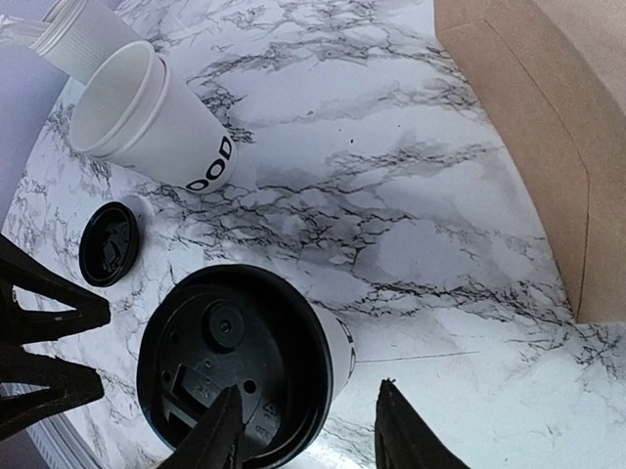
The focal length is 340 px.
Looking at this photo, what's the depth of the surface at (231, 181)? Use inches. 11 in
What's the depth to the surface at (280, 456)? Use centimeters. 10 cm
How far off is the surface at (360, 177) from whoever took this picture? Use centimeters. 24 cm
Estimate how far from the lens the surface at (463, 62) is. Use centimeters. 22 cm
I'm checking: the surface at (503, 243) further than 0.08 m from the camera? yes
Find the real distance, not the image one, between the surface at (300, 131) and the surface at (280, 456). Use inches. 9 in
